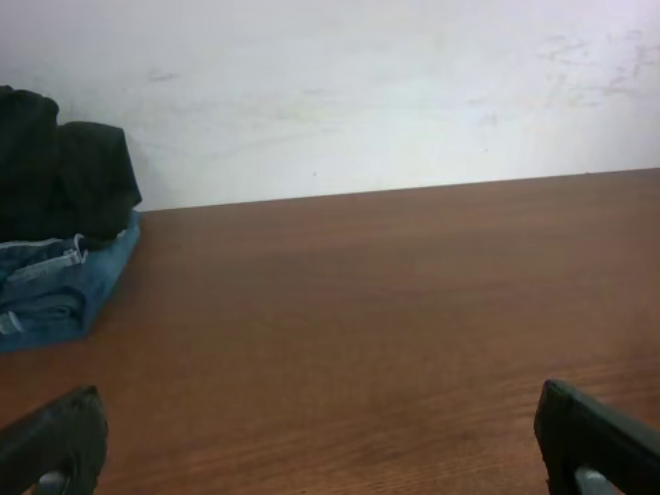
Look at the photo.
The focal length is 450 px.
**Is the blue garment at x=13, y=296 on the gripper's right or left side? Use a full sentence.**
The lateral correction needed for the blue garment at x=13, y=296 is to the left.

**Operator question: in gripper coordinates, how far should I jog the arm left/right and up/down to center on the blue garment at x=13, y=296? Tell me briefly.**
The gripper should go 255 millimeters left and 122 millimeters down.

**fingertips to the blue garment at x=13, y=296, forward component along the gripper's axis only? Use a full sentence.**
The forward offset of the blue garment at x=13, y=296 from the gripper's fingertips along the tool axis is 236 millimeters.

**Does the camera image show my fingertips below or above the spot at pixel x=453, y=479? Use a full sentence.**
In the camera image, the fingertips are above the spot at pixel x=453, y=479.

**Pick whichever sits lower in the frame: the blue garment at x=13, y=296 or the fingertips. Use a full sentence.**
In the frame, the fingertips appear lower than the blue garment at x=13, y=296.

